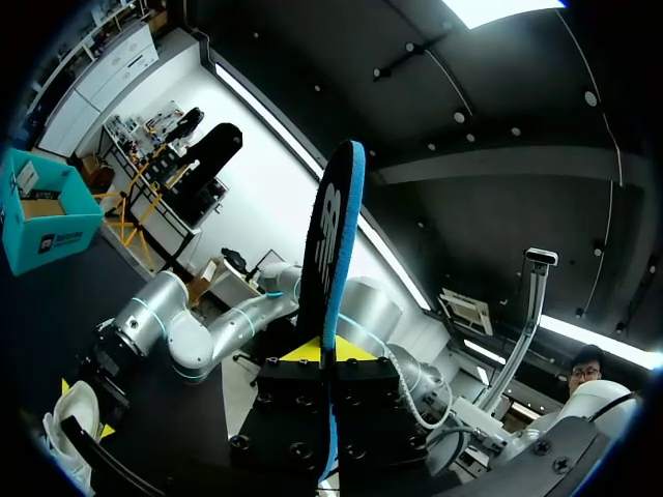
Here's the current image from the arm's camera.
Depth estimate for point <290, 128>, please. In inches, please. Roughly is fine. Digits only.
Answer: 103
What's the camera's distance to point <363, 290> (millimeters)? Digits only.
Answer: 352
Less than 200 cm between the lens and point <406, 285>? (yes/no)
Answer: no
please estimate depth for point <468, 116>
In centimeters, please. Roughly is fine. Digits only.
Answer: 149
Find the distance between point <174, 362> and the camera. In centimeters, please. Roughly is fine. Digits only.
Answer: 30
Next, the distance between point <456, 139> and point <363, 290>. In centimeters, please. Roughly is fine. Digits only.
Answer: 221
